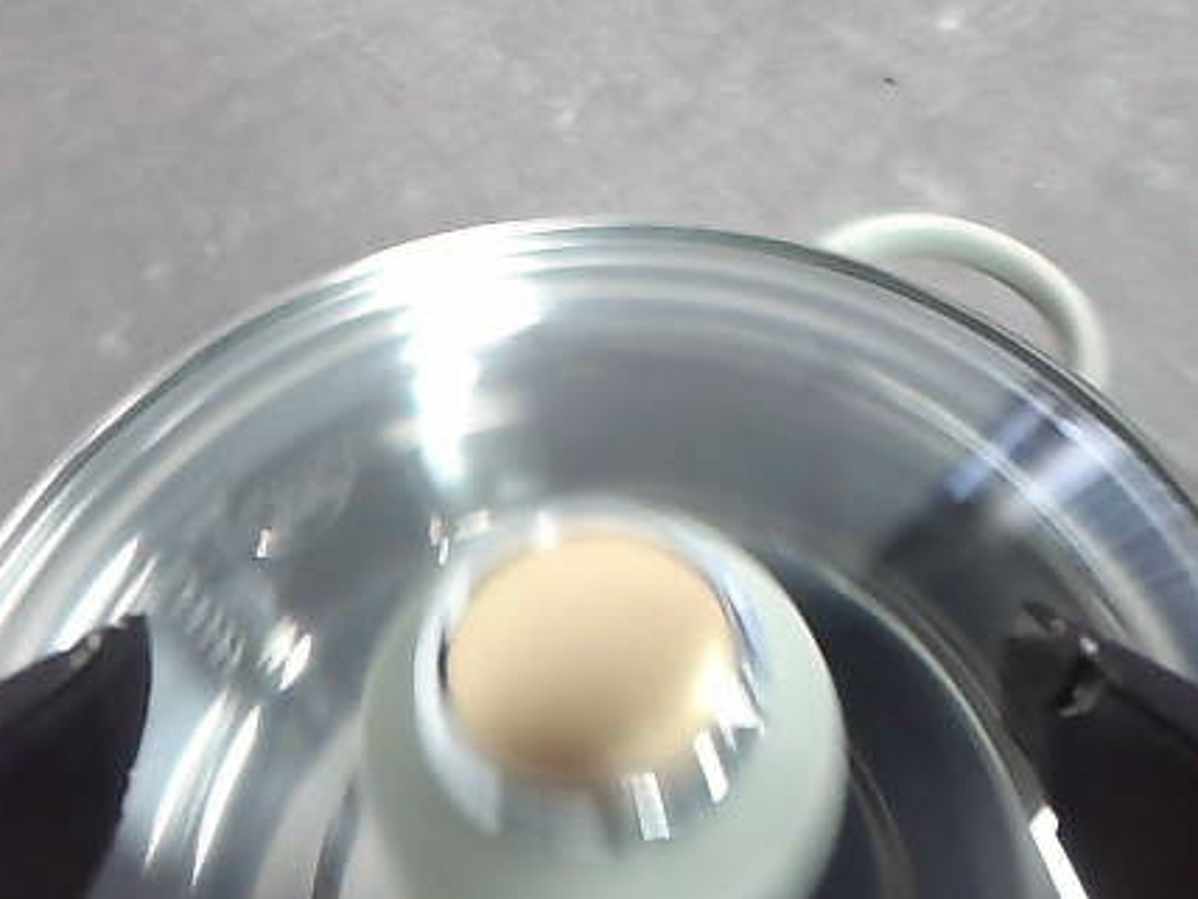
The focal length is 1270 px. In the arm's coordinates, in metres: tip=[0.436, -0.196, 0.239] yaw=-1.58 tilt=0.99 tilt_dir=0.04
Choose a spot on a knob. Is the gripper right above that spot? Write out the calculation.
Knob: at (597, 732)
Where the gripper would land: (602, 763)
Offset right in the picture ≈ 0.000 m
Offset up in the picture ≈ 0.004 m
Picture right, in the arm's axes = (cos(yaw), sin(yaw)) = (cos(-1.58), sin(-1.58)) = (-0.009, -1.000)
Picture up, in the arm's axes = (-sin(yaw), cos(yaw)) = (1.000, -0.009)
Move = offset right × picture right + offset up × picture up = 0.000 × (-0.009, -1.000) + 0.004 × (1.000, -0.009) = (0.004, 0.000) m
Goal = tip + move = (0.436, -0.196) + (0.004, 0.000) = (0.440, -0.196) m
Length of the move = √(0.004² + 0.000²) = 0.004 m
Lined up (within 0.02 m)? 0.004 < 0.02, so yes
